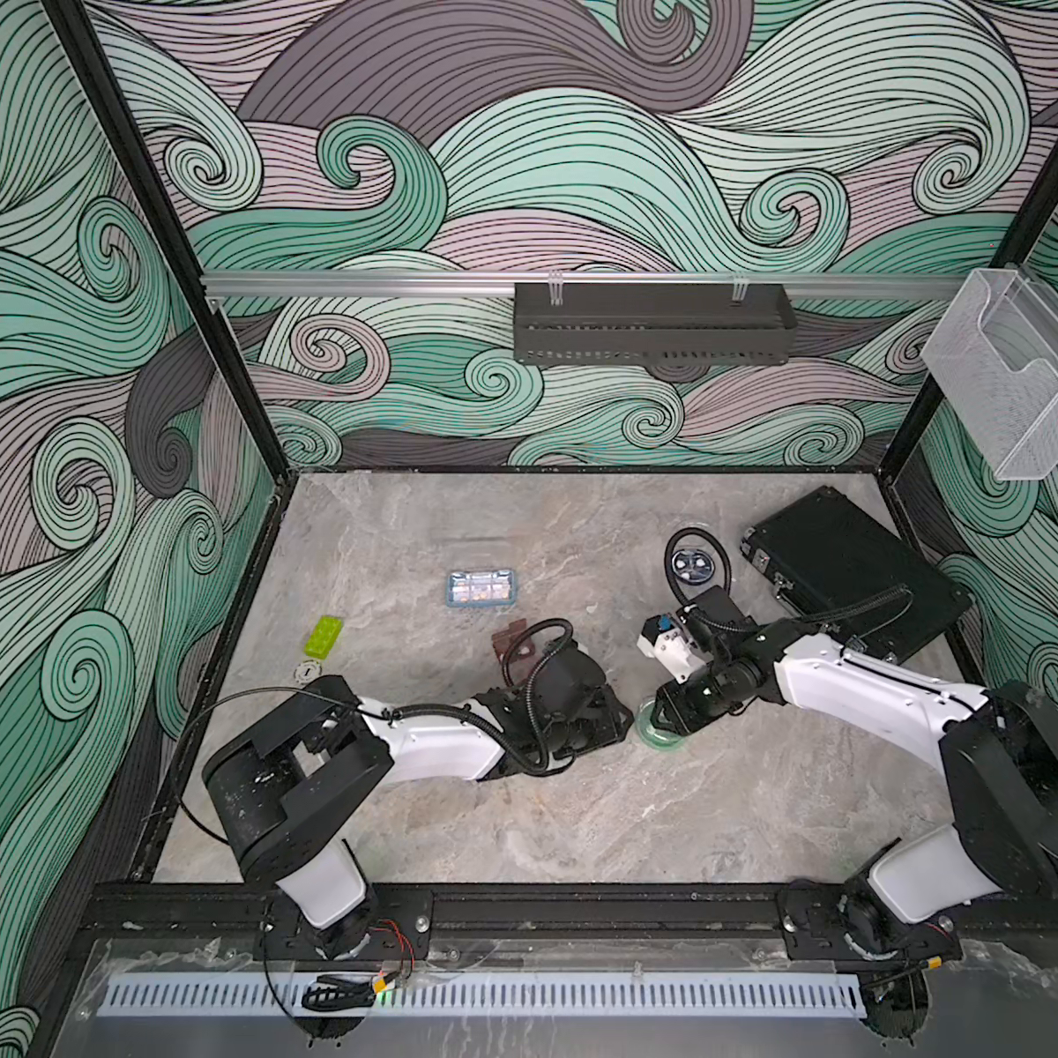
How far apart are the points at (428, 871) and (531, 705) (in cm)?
28.1
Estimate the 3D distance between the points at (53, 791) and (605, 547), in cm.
80.7
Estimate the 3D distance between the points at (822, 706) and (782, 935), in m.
0.34
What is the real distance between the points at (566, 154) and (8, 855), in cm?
102.9
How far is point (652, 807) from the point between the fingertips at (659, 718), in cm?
11.1
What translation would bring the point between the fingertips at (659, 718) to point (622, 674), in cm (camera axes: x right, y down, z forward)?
-4.0, -3.5, 10.6
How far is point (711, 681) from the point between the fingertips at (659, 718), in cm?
14.5
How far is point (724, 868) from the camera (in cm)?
79.5
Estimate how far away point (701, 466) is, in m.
1.27
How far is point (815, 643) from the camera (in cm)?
62.4
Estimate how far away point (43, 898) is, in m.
0.70
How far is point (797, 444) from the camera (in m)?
1.25
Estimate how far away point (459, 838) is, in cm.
81.7
